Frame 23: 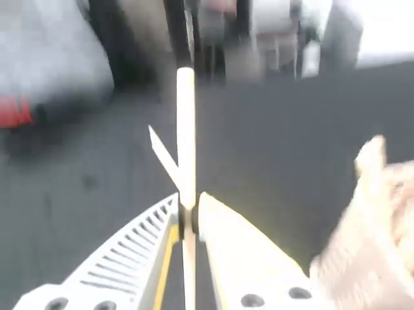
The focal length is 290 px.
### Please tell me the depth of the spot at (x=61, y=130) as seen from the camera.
about 45.5 centimetres

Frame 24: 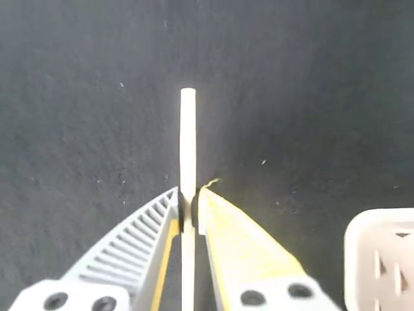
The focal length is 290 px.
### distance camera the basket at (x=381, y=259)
about 17.1 centimetres

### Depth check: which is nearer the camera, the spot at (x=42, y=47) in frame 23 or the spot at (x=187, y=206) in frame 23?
the spot at (x=187, y=206) in frame 23

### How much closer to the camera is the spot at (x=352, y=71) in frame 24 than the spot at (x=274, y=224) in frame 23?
16.1 centimetres

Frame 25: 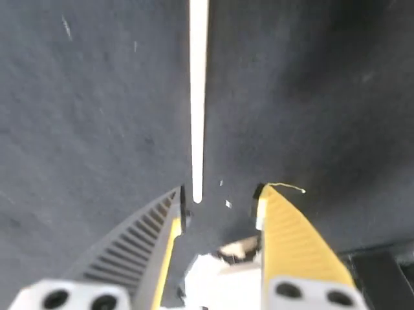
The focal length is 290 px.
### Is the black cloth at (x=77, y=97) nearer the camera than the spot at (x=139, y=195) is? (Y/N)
Y

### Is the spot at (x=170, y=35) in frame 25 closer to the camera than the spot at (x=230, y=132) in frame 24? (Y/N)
Y

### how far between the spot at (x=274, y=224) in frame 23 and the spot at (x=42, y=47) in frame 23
about 40.4 centimetres

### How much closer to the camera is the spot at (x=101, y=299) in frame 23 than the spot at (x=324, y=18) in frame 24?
10.7 centimetres

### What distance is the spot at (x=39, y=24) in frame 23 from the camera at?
about 41.6 centimetres

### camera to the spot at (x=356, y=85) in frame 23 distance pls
about 47.8 centimetres

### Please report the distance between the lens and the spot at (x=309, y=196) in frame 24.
about 18.3 centimetres

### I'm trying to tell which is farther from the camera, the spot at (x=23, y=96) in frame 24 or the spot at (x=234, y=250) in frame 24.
the spot at (x=23, y=96) in frame 24

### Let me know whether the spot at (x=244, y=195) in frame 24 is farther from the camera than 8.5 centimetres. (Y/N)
Y

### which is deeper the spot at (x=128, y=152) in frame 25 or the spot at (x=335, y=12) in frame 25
the spot at (x=128, y=152) in frame 25

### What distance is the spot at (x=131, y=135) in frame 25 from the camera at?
about 15.1 centimetres

